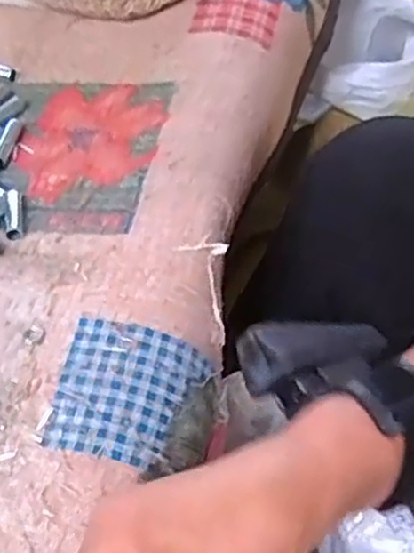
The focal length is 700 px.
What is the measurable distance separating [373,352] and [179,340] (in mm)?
113

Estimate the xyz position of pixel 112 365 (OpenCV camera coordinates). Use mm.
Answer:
(-54, 51, 386)

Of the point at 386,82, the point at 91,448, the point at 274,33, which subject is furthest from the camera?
the point at 386,82

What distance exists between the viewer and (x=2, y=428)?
36.9cm

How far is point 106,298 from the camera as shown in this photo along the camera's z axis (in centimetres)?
41.9

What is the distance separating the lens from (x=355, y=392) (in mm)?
298

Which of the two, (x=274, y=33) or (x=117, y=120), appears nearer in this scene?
(x=117, y=120)

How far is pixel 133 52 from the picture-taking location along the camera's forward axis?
1.953 feet

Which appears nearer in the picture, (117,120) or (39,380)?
(39,380)

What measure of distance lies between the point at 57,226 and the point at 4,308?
0.079m

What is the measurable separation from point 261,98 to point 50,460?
0.357m

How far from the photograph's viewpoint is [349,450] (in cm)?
27.8

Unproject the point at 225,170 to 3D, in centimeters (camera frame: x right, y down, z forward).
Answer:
(1.1, -7.3, 50.6)

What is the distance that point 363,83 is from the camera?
83.5 cm

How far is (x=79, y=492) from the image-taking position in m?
0.339

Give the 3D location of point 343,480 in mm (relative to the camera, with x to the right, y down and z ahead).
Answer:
(51, 79, 272)

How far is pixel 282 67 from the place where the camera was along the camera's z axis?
24.78 inches

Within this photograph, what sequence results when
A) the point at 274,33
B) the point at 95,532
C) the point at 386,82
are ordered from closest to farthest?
the point at 95,532 → the point at 274,33 → the point at 386,82

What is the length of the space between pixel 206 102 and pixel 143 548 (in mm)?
363

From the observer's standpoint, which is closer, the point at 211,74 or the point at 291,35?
the point at 211,74

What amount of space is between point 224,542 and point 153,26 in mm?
484

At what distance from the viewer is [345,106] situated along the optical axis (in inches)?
33.23

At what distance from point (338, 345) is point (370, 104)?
56.7 cm
